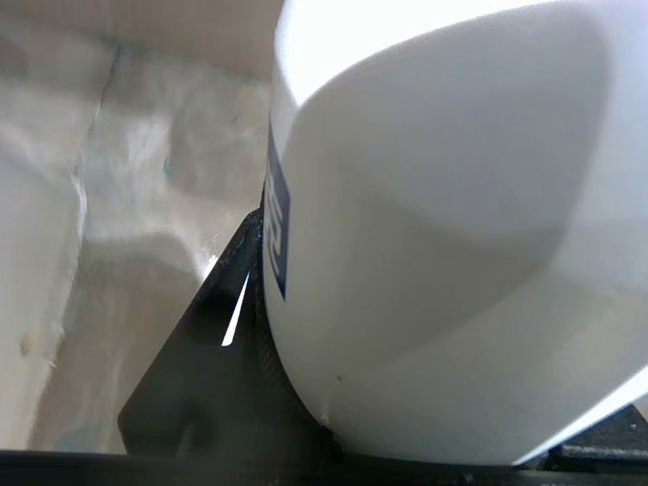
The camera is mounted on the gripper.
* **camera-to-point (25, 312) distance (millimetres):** 300
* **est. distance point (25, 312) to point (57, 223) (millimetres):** 74
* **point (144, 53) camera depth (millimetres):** 427
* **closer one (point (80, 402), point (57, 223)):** point (80, 402)
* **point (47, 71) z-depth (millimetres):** 397
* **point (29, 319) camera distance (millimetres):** 298
